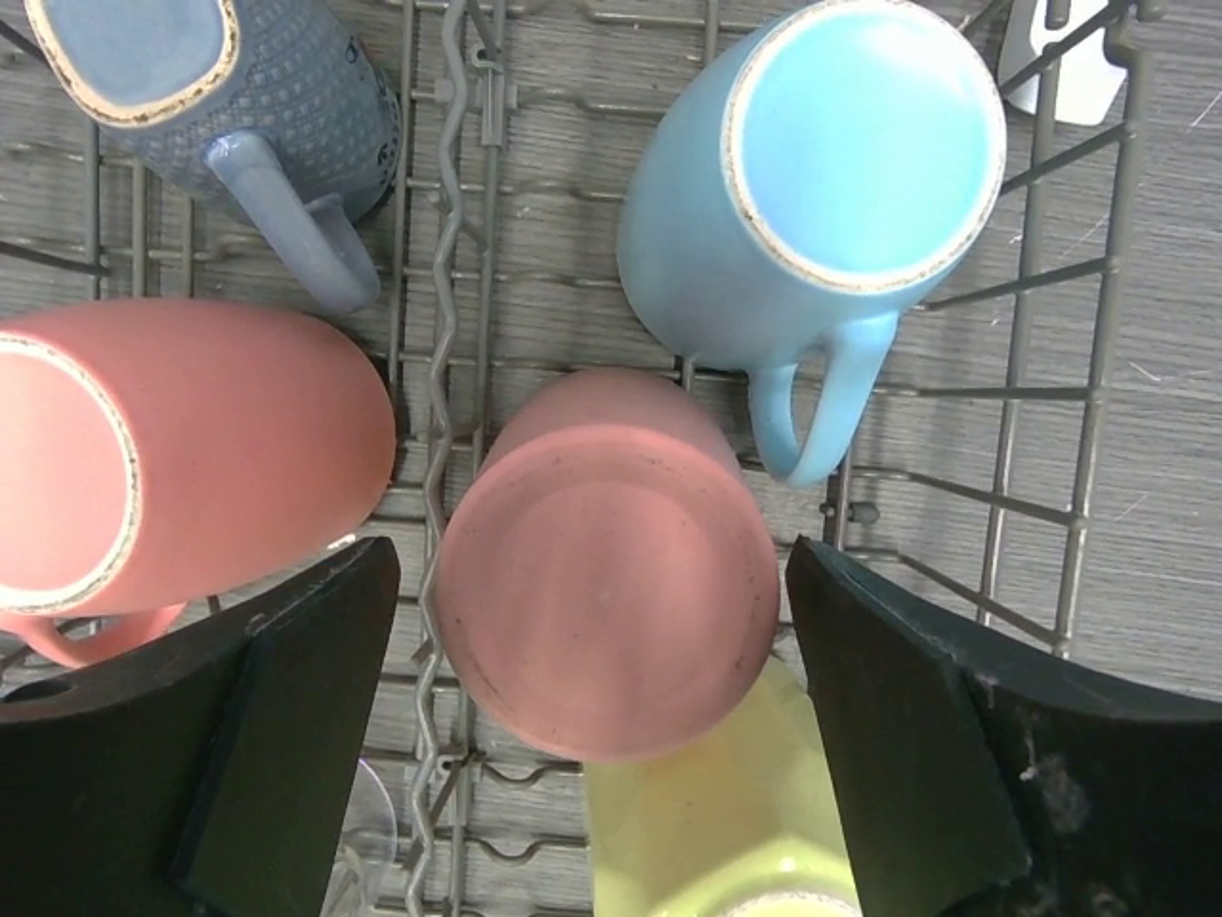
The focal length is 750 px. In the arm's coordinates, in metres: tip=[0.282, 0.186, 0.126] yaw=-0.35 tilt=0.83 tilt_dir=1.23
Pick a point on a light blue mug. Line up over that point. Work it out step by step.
Light blue mug: at (816, 180)
Going straight down, the gripper lands at: (589, 557)
Offset right in the image: about 0.044 m
Offset up in the image: about 0.074 m
Image right, in the arm's axes = (cos(yaw), sin(yaw)) = (cos(-0.35), sin(-0.35)) = (0.939, -0.343)
Image up, in the arm's axes = (-sin(yaw), cos(yaw)) = (0.343, 0.939)
Move = offset right * image right + offset up * image up = 0.044 * (0.939, -0.343) + 0.074 * (0.343, 0.939) = (0.067, 0.054) m
New position = tip + move = (0.282, 0.186) + (0.067, 0.054) = (0.349, 0.240) m
Length of the move = sqrt(0.067^2 + 0.054^2) = 0.086 m
Lined up to begin with (within 0.02 m)? 0.086 >= 0.02, so no
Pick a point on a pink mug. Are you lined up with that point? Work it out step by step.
Pink mug: at (193, 444)
Going straight down, the gripper lands at: (589, 557)
Offset right in the image: about -0.083 m
Offset up in the image: about 0.022 m
Image right, in the arm's axes = (cos(yaw), sin(yaw)) = (cos(-0.35), sin(-0.35)) = (0.939, -0.343)
Image up, in the arm's axes = (-sin(yaw), cos(yaw)) = (0.343, 0.939)
Move = offset right * image right + offset up * image up = -0.083 * (0.939, -0.343) + 0.022 * (0.343, 0.939) = (-0.070, 0.049) m
New position = tip + move = (0.282, 0.186) + (-0.070, 0.049) = (0.212, 0.235) m
Length of the move = sqrt((-0.070)^2 + 0.049^2) = 0.085 m
Lined up (within 0.02 m)? 0.085 >= 0.02, so no
